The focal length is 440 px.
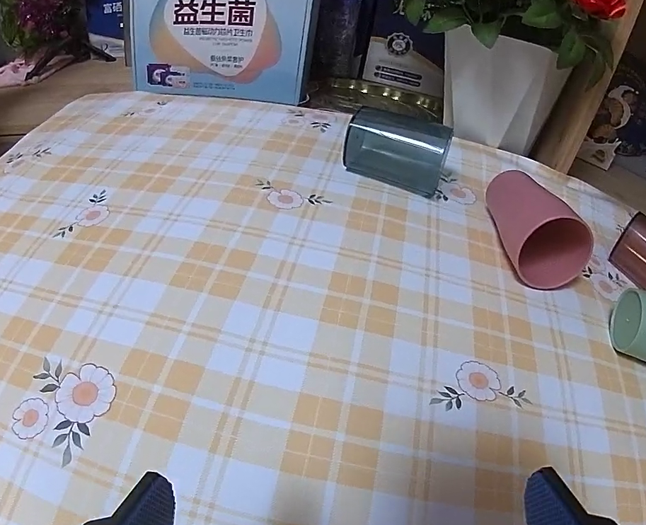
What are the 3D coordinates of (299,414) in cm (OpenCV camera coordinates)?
(-1.3, 8.2, 22.5)

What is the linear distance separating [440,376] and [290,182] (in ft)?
0.739

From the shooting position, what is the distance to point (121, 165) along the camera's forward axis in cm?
39.9

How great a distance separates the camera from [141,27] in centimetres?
55.0

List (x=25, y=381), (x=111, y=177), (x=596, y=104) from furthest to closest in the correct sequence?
1. (x=596, y=104)
2. (x=111, y=177)
3. (x=25, y=381)

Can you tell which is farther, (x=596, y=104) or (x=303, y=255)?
(x=596, y=104)

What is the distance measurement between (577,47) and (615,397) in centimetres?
33.9

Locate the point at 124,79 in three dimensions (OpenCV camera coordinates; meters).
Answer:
(-0.353, -0.344, 0.681)

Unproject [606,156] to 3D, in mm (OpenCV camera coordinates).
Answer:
(498, -216, 652)

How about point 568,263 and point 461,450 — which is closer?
point 461,450

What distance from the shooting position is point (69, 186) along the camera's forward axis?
0.368m

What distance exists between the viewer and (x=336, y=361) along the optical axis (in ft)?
0.837

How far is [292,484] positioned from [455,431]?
0.098 meters

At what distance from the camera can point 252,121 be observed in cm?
49.3

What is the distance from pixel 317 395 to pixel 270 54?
1.653 feet

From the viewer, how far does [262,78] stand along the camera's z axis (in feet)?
1.948

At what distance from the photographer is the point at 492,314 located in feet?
0.995

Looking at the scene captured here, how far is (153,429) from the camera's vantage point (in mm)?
207

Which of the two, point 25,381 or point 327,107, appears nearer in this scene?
point 25,381

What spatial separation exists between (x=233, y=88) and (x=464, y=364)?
0.524 metres

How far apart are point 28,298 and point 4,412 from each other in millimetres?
94

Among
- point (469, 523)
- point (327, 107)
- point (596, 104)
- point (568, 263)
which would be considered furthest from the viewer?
point (327, 107)

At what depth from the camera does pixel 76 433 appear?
197 millimetres
